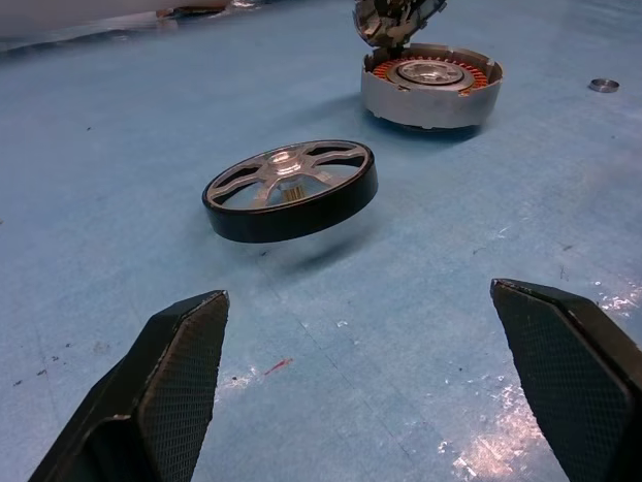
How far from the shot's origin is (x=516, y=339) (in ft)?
0.310

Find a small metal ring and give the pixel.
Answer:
(602, 85)

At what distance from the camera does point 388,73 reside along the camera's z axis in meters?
0.272

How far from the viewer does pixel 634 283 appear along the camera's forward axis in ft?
0.577

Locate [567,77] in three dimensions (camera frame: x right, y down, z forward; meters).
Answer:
(0.211, -0.140, 0.343)

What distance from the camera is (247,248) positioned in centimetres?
19.7

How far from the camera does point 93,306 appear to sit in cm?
17.3

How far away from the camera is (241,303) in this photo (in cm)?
17.2

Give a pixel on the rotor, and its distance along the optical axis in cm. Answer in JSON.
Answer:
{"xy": [290, 190], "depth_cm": 18.3}

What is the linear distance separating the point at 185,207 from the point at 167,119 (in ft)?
0.374

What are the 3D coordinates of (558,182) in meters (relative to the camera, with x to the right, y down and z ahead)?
(0.137, -0.034, 0.232)

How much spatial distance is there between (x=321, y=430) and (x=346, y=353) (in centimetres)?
3.1

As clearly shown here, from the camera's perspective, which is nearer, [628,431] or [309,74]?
[628,431]

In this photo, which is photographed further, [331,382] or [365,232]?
[365,232]

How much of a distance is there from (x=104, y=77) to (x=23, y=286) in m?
0.251

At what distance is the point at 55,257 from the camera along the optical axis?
195mm

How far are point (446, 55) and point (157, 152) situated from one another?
0.213 metres

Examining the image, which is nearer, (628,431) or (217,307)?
(628,431)

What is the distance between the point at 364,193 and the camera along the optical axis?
0.180 meters
